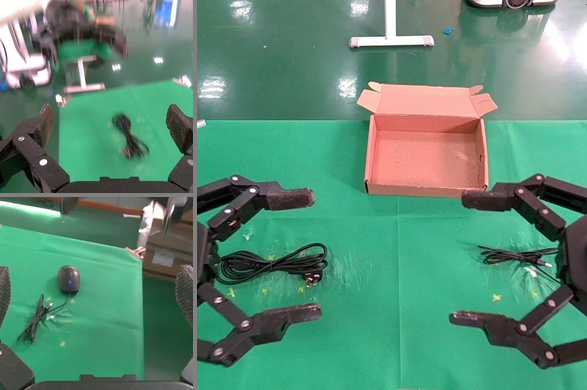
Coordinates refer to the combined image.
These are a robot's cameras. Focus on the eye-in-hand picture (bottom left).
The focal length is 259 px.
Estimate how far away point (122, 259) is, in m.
0.649
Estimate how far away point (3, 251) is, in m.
0.640
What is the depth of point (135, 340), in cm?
47.6
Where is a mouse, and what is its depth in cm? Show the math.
Position in the image: (69, 278)
Edge pixels: (68, 266), (68, 294)
Span in the image = 294 - 266 = 28 px
Real span ≈ 6.1 cm
Depth = focal length * real span / span in the image = 259 * 6.1 / 28 = 56.4 cm
